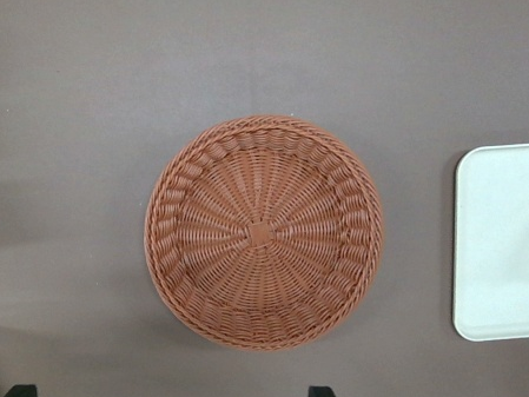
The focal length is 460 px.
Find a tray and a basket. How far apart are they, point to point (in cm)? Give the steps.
Tray: at (514, 240), depth ~ 61.5 cm
Basket: at (262, 232), depth ~ 60.0 cm
Gap across the image ~ 34.4 cm
Depth gap = 61.5 - 60.0 = 1.5 cm
Total distance = sqrt(gap across the image**2 + depth gap**2) = sqrt(34.4**2 + 1.5**2) = 34.4 cm
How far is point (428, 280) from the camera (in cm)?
62.7
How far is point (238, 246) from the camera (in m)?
0.60
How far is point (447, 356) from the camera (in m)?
0.65
